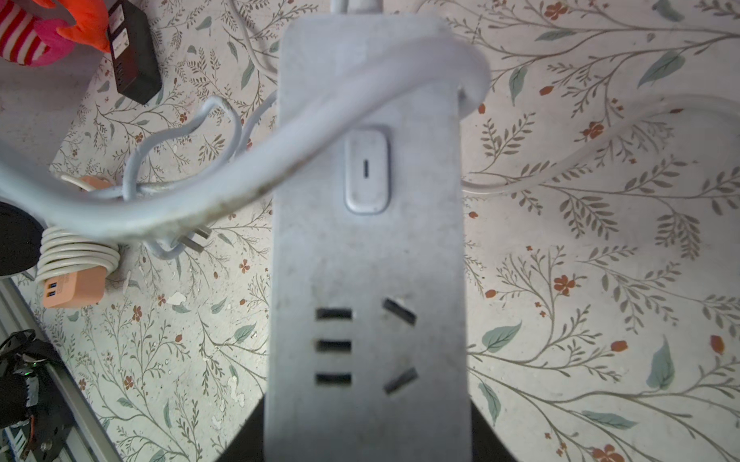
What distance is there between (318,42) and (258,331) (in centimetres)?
28.3

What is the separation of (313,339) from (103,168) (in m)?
0.553

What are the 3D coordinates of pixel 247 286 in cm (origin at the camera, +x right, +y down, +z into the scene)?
(-13.6, 5.7, 29.8)

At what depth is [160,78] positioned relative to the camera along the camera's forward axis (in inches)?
15.38

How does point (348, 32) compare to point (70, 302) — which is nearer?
point (348, 32)

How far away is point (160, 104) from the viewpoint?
39.0 centimetres

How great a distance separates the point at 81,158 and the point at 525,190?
0.653 meters

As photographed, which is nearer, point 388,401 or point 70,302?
point 388,401

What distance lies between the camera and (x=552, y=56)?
22.8 centimetres

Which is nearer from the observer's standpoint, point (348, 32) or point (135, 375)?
point (348, 32)

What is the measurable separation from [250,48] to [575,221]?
0.401 metres

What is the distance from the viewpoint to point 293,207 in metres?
0.062

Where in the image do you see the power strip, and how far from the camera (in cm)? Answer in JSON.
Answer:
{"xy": [367, 258], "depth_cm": 6.3}

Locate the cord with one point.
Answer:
(192, 211)

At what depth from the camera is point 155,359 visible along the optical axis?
0.329 meters

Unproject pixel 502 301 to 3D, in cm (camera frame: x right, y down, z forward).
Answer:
(10.5, 5.2, 21.8)

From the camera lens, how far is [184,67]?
382 millimetres

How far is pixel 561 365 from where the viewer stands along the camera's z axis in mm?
202

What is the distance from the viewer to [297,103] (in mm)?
66
